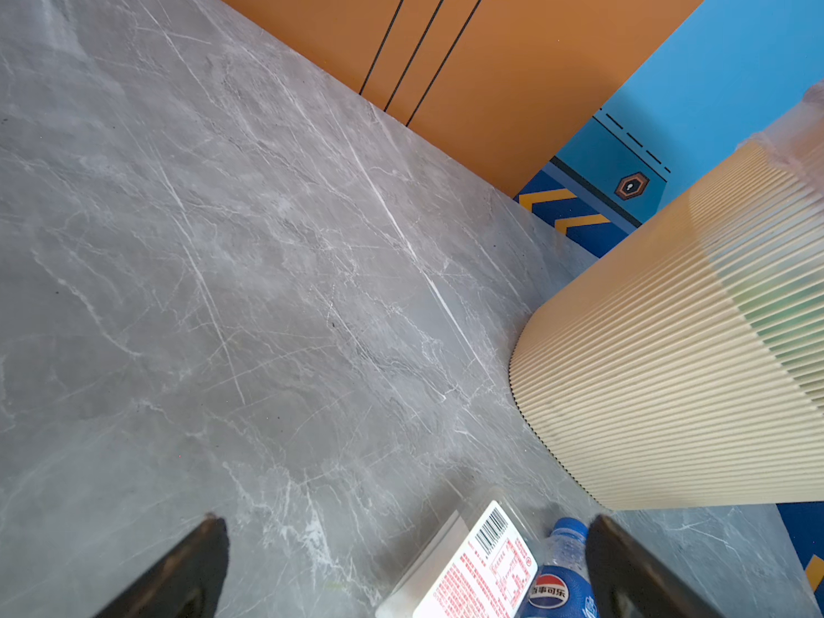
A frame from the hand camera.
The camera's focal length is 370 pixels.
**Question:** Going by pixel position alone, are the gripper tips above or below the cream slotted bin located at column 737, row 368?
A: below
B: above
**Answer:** A: below

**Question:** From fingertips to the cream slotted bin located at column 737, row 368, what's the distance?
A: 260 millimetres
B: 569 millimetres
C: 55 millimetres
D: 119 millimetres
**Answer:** A: 260 millimetres

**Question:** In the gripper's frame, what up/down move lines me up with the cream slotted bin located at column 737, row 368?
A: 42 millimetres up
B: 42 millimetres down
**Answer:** B: 42 millimetres down

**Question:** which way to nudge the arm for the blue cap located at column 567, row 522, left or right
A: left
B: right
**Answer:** B: right

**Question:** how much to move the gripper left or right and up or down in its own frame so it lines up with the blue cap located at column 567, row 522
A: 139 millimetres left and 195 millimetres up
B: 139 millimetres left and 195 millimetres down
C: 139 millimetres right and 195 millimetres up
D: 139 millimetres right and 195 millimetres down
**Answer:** D: 139 millimetres right and 195 millimetres down

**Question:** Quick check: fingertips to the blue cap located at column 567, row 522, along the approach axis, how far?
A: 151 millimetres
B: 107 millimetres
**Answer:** A: 151 millimetres

